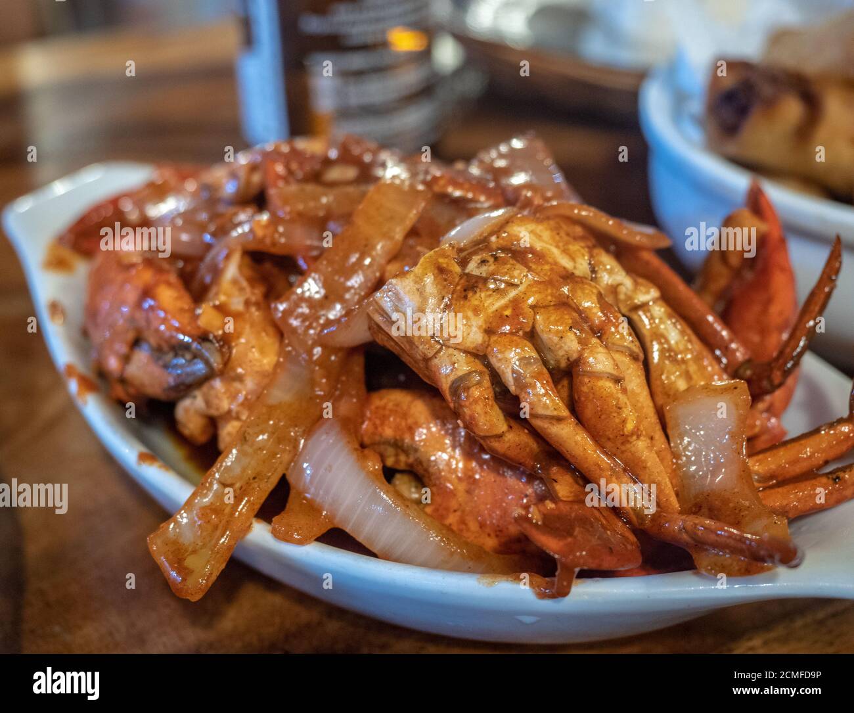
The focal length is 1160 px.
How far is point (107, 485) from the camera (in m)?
0.333
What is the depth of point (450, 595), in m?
0.247
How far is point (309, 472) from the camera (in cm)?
26.9
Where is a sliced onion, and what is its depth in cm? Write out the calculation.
Location: (382, 507)
Edge pixels: (299, 453), (512, 572)
Size in the image = √((512 - 299)² + (572 - 453)²) = 244 px
Physical size ≈ 5.5 cm
Distance = focal length × physical size / size in the image = 1160 × 5.5 / 244 = 26.1 cm
